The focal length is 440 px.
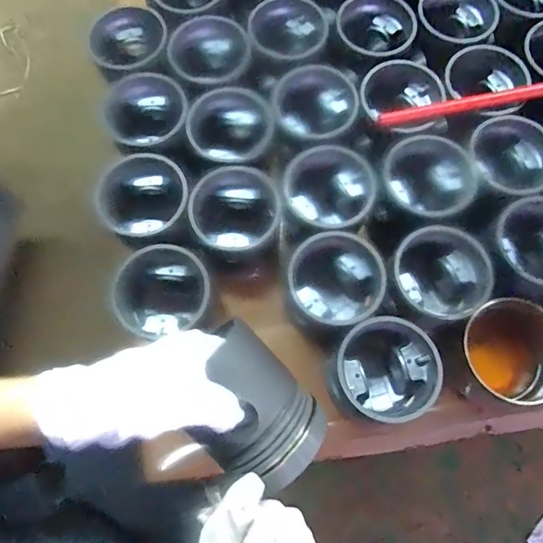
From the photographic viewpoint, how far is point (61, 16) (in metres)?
1.67

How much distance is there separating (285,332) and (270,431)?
0.640 ft

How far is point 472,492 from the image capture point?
3.916 ft

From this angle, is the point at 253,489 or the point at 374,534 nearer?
the point at 253,489

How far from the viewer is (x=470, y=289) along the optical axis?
1.407ft

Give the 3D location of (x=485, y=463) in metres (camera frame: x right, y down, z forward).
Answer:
(0.572, 0.513, 1.172)

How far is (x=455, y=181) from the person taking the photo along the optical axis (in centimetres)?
46.5

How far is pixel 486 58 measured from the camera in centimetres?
49.6

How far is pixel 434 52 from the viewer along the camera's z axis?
53.1cm

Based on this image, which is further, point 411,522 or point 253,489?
point 411,522

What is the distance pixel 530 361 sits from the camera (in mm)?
470

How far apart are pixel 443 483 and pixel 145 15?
127.8 cm

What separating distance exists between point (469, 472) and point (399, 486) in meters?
0.19

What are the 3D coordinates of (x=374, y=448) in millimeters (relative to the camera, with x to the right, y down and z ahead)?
(111, 190, 470)

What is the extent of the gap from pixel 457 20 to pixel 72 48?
162.6 cm

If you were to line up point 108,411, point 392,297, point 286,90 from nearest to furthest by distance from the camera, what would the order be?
point 108,411, point 392,297, point 286,90

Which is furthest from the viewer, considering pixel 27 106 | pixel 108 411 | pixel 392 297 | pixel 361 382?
pixel 27 106

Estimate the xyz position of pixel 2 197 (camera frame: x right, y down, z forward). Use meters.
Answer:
(-0.698, -0.193, 1.136)

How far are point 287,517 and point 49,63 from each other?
193.0 cm

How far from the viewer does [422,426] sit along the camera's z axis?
1.550 feet

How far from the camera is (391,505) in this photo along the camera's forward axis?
3.994 feet

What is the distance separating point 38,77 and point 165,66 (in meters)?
1.53

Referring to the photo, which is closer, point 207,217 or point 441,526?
point 207,217
